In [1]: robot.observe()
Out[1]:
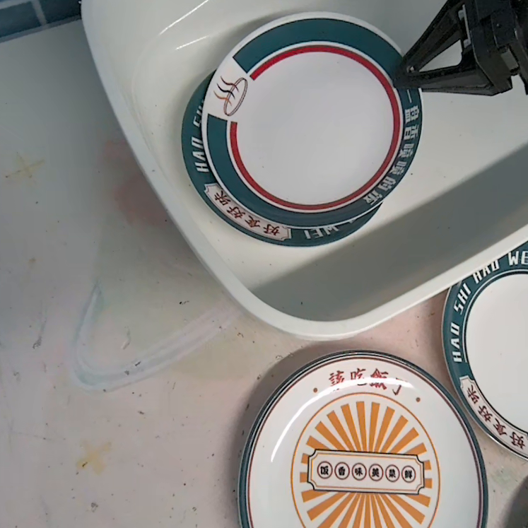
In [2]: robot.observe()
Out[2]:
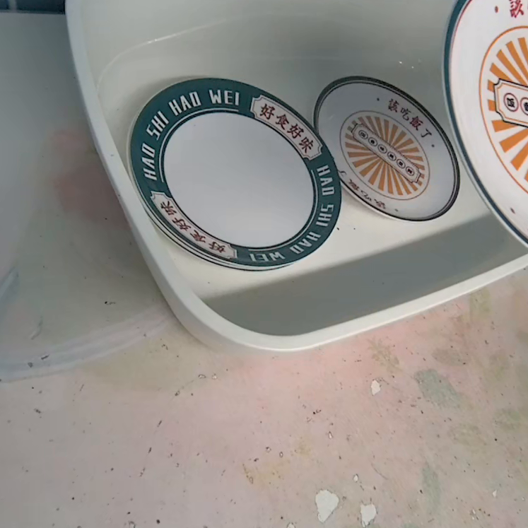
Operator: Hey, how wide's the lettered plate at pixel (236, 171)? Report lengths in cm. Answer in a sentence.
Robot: The width across the lettered plate at pixel (236, 171) works out to 17.7 centimeters.
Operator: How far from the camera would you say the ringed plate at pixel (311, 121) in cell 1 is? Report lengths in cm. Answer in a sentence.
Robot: Looking through the camera, the ringed plate at pixel (311, 121) in cell 1 is about 40.5 centimeters away.
